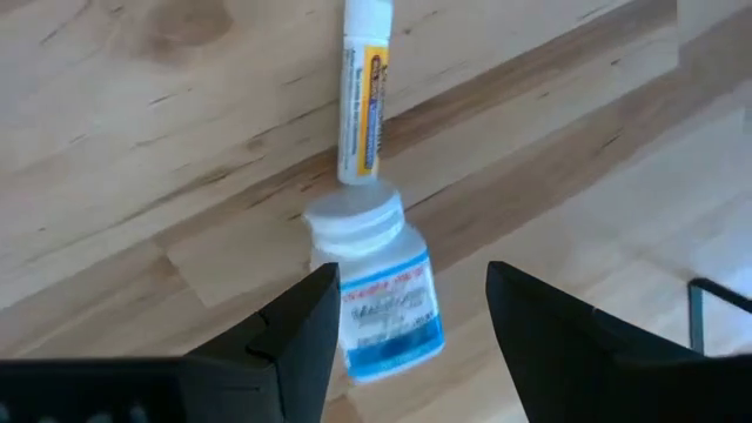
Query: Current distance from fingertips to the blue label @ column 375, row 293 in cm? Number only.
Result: 4.5
